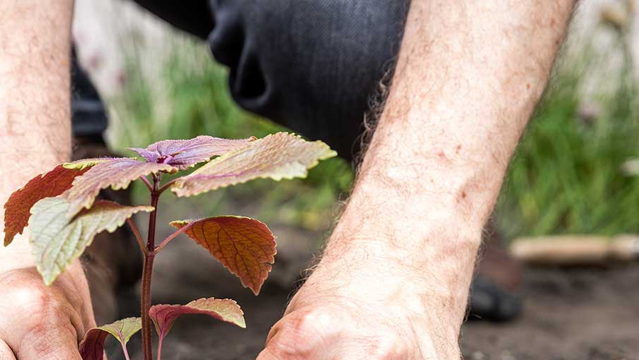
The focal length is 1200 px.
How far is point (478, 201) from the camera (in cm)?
63.6
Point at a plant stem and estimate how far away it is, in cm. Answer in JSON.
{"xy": [148, 329], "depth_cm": 59.9}
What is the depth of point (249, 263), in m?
0.591
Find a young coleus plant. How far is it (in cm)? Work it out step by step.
Position in the image: (221, 237)
Opposite edges: (48, 285), (320, 142)
Apparent size = √((320 − 48)² + (285 − 142)²) = 307 px
Real size ≈ 14.4 cm
Depth = focal length × real size ÷ apparent size = 1200 × 14.4 ÷ 307 = 56.3 cm
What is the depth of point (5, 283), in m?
0.589
